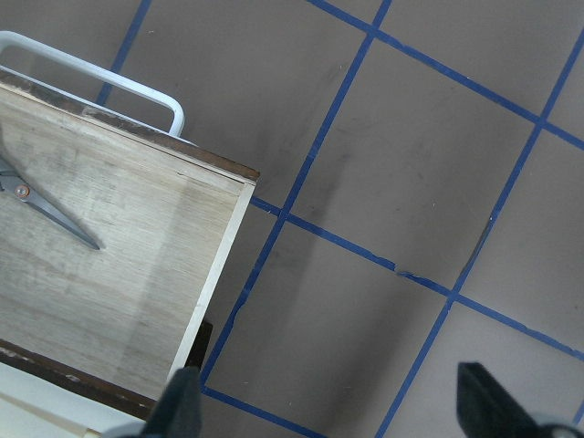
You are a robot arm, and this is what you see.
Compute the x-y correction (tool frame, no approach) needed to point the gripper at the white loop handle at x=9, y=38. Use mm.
left by 242 and up by 187

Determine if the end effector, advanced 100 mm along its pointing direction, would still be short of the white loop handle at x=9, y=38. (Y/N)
Y

